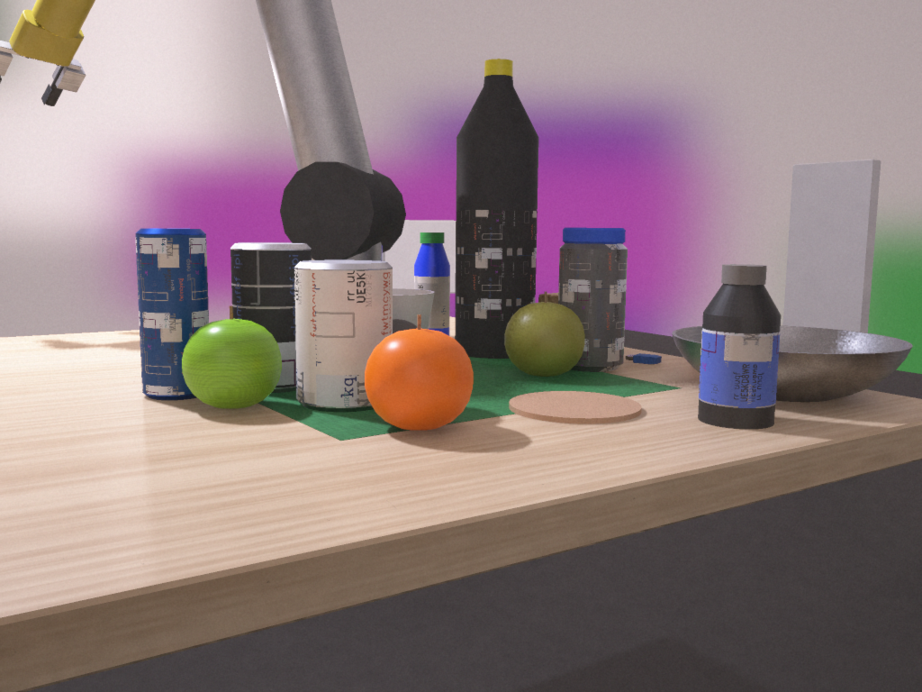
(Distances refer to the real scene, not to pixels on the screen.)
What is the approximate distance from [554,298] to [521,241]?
0.250 feet

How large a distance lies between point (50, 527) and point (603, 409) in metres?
0.38

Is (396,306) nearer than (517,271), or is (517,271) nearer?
(396,306)

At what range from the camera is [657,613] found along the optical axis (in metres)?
1.83

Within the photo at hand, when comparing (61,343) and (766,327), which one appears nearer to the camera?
(766,327)

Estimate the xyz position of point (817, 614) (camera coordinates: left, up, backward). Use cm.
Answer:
(-77.7, -58.7, -183.1)

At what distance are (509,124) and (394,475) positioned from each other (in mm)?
501

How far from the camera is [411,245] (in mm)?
2491

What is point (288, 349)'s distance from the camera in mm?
689

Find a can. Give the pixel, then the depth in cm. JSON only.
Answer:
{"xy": [169, 305], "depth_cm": 64.7}

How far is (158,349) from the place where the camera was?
65.1 cm

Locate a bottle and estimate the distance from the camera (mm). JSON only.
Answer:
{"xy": [494, 214], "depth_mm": 867}

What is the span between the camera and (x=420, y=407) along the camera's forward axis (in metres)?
0.54

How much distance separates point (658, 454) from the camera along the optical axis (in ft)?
1.69

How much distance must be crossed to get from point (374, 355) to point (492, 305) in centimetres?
33.9

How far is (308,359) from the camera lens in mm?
623

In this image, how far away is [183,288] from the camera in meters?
0.65

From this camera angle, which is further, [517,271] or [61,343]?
[61,343]

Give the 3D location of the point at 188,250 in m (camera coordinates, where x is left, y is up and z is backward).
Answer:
(0.210, 0.074, -0.648)
